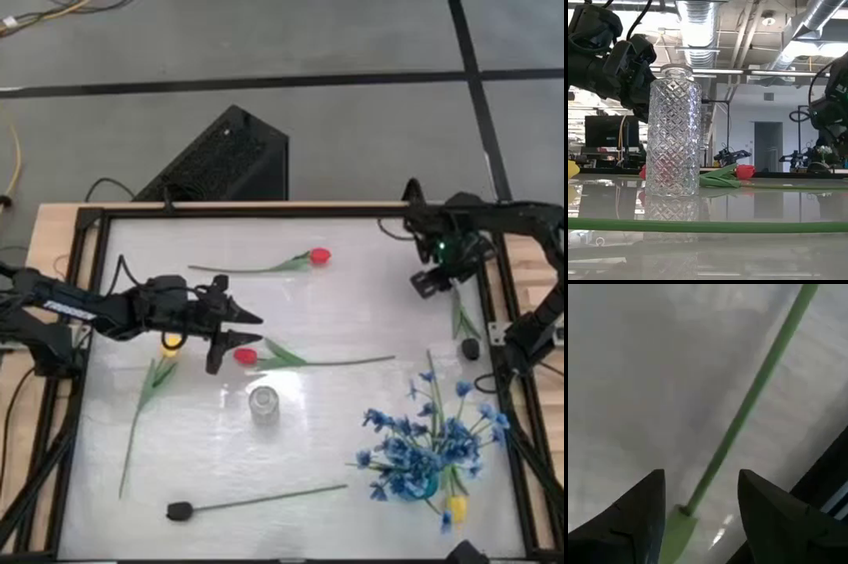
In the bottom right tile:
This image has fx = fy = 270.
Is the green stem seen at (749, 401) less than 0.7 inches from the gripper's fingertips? no
